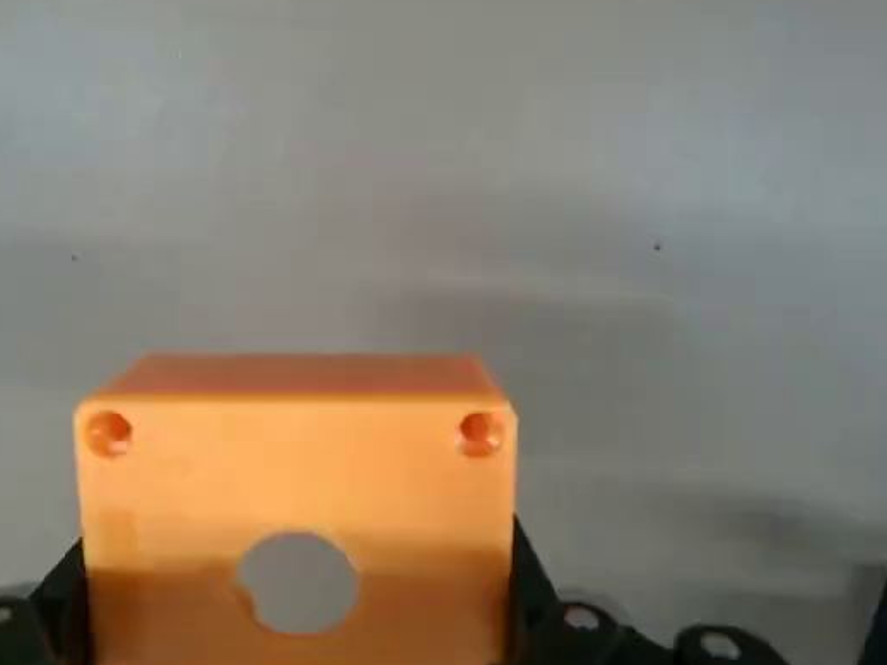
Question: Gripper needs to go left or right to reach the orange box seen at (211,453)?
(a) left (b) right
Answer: (a) left

